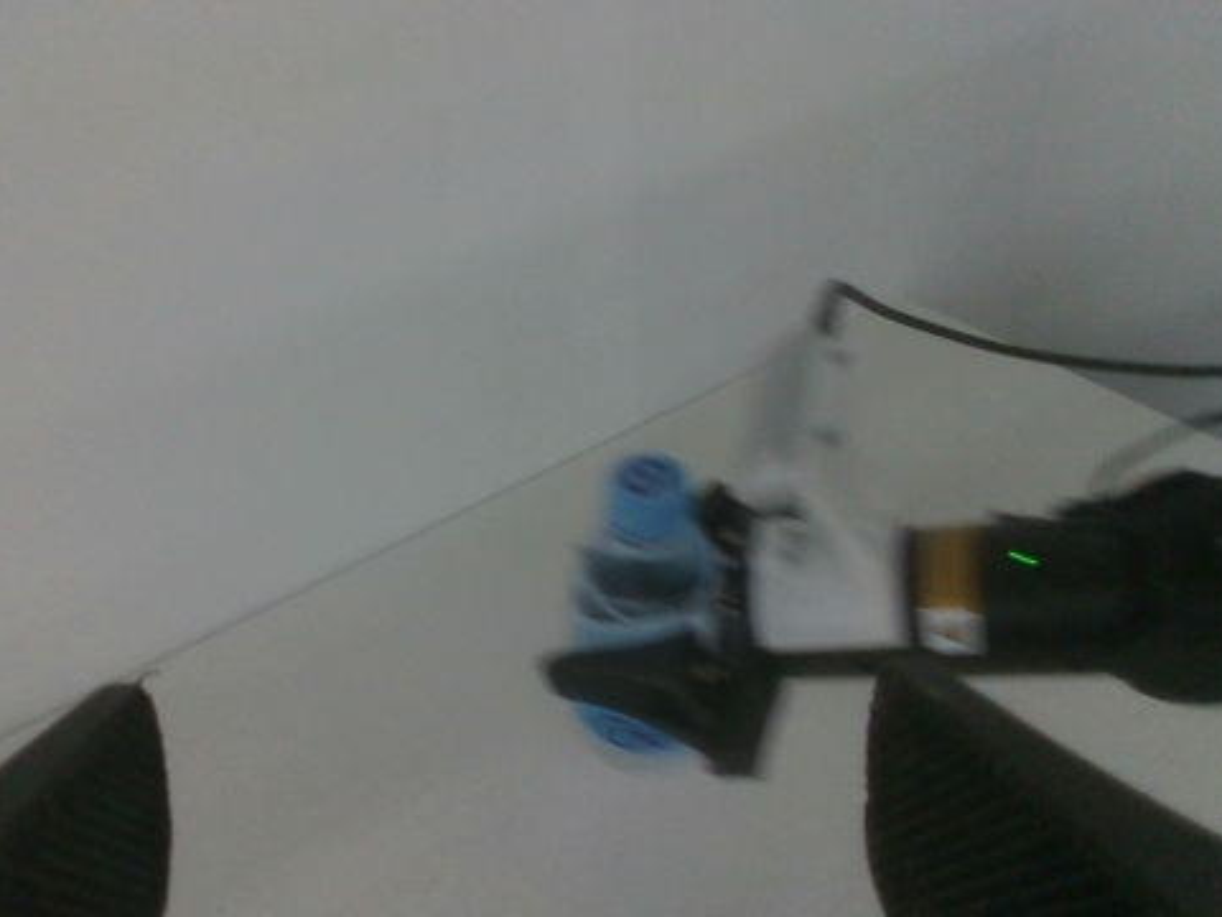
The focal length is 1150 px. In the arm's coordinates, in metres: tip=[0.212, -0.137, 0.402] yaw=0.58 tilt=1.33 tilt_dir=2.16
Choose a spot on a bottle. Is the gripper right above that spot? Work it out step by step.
Bottle: pixel (637, 592)
Spot straight below the gripper: below the image
Error right in the image ≈ 0.039 m
Error up in the image ≈ 0.246 m
Image right, in the arm's axes = (cos(yaw), sin(yaw)) = (cos(0.58), sin(0.58)) = (0.836, 0.548)
Image up, in the arm's axes = (-sin(yaw), cos(yaw)) = (-0.548, 0.836)
Move = error right × image right + error up × image up = 0.039 × (0.836, 0.548) + 0.246 × (-0.548, 0.836) = (-0.102, 0.227) m
New position = tip + move = (0.212, -0.137) + (-0.102, 0.227) = (0.110, 0.090) m
Distance to move = √((-0.102)² + 0.227²) = 0.249 m
Lined up (within 0.02 m)? 0.249 ≥ 0.02, so no
